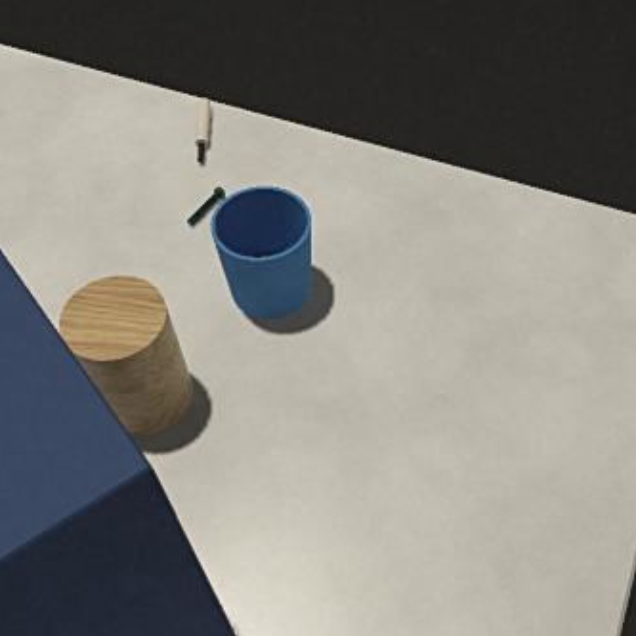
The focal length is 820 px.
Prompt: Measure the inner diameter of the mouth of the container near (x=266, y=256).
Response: ~1.7 in

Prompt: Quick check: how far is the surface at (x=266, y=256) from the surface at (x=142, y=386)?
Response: ~4.4 in

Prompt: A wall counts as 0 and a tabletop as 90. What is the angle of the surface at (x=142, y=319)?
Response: ~90°

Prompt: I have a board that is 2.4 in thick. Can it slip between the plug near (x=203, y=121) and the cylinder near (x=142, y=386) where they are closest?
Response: Yes

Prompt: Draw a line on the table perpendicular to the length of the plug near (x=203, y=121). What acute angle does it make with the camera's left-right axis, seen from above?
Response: ~3°

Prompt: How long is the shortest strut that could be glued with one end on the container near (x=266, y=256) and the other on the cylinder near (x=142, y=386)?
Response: ~1.6 in

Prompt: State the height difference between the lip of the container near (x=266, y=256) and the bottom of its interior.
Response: ~1.6 in

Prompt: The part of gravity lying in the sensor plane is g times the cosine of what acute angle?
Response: ~53°

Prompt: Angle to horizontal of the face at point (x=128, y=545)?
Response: ~90°

